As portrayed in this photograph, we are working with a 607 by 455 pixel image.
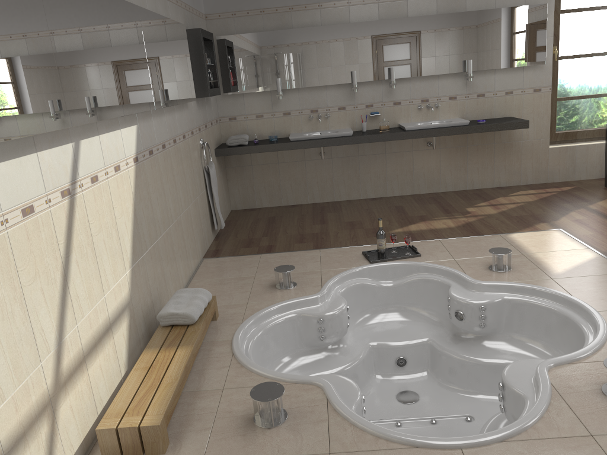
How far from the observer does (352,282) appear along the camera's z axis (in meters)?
3.80

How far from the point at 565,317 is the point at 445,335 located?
813 millimetres

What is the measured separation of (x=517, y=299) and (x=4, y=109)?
2.94m

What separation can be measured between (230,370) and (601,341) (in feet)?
6.10

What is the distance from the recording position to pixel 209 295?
318 cm

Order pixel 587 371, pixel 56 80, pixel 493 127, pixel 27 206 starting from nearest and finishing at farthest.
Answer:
pixel 27 206 → pixel 56 80 → pixel 587 371 → pixel 493 127

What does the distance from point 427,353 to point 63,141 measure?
2640 mm

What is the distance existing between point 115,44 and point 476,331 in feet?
8.91

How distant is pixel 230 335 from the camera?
3.07m

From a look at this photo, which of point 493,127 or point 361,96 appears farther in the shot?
point 361,96

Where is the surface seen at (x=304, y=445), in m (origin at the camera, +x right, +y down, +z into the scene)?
(0.01, 0.87, 2.09)

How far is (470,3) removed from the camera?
17.9 feet

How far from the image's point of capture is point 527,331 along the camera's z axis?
3322mm

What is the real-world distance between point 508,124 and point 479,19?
114 cm

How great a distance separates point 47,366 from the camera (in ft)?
6.36

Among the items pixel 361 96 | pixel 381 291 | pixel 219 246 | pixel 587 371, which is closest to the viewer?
pixel 587 371

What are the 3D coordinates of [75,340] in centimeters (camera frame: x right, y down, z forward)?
(-94, 47, 217)

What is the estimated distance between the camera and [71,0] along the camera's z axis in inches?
87.1

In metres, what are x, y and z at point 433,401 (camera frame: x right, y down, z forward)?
(0.82, 1.11, 3.33)

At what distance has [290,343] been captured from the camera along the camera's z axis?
3409 millimetres

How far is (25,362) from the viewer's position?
71.1 inches

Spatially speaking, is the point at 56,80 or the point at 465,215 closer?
the point at 56,80
